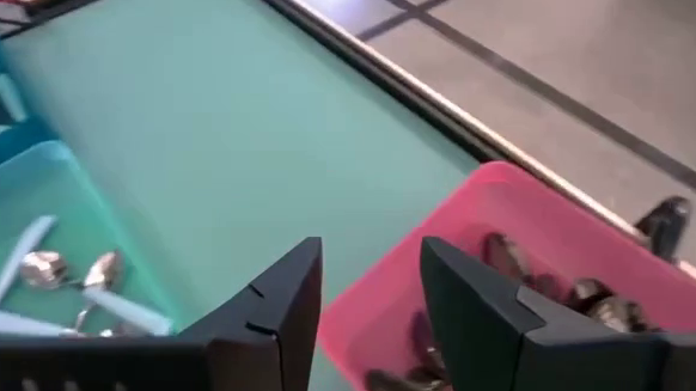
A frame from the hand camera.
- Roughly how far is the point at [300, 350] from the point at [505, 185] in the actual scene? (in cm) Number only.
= 25.0
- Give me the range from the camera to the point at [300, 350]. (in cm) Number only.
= 7.8
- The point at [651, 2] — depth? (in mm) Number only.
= 1839
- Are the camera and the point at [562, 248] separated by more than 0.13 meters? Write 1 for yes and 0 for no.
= 1
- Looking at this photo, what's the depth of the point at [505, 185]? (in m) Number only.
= 0.291
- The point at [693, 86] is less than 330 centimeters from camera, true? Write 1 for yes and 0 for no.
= 1
